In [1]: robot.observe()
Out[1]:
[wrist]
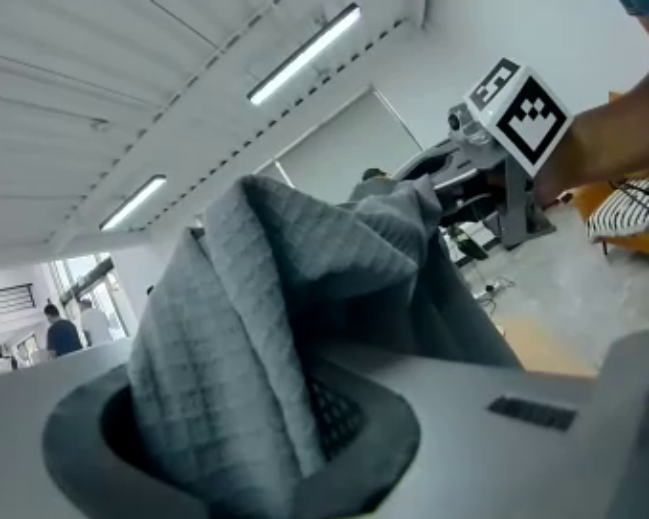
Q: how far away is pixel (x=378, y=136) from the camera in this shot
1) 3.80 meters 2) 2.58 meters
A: 1) 3.80 meters
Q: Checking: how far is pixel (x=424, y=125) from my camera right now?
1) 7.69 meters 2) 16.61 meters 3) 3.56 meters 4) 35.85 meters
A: 3) 3.56 meters
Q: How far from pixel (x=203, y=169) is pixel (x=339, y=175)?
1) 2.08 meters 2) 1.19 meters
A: 1) 2.08 meters
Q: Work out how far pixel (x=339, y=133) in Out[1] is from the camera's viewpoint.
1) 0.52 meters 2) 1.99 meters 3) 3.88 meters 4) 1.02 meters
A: 3) 3.88 meters
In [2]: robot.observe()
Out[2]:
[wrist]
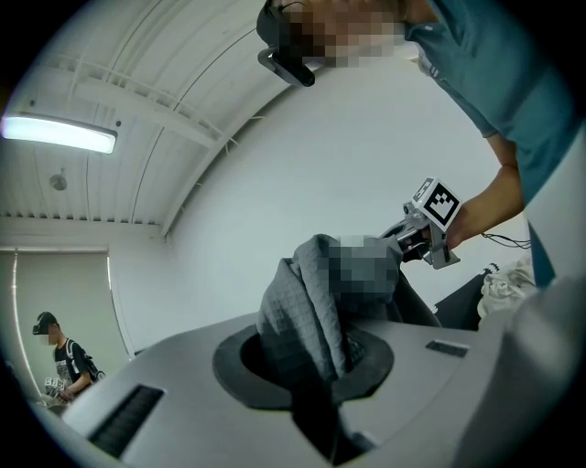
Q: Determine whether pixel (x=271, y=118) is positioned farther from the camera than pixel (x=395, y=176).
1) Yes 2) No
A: 1) Yes
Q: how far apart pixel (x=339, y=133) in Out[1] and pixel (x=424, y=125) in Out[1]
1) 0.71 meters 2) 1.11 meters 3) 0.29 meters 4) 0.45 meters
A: 2) 1.11 meters
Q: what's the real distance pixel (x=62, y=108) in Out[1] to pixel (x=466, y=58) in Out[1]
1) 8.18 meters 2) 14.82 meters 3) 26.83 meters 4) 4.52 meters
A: 4) 4.52 meters
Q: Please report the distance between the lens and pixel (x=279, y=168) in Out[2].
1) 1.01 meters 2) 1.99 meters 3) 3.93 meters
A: 1) 1.01 meters
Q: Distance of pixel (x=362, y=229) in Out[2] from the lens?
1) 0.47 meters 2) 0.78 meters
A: 2) 0.78 meters
